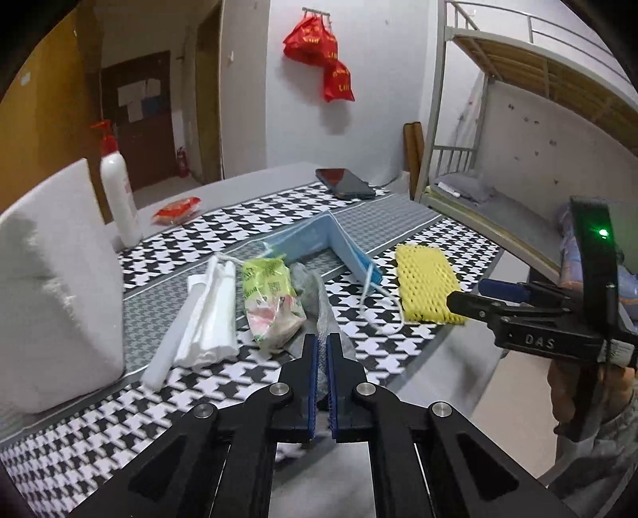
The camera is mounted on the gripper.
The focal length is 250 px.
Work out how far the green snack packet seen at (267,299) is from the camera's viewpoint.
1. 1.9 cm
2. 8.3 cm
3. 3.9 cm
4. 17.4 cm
4. 17.4 cm
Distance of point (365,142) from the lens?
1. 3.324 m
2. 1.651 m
2. 1.651 m
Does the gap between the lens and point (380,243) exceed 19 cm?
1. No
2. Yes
2. Yes
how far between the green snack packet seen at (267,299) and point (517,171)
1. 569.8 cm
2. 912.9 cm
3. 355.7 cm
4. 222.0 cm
4. 222.0 cm
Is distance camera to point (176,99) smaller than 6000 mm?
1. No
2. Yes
2. Yes
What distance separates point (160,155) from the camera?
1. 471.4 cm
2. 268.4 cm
2. 268.4 cm
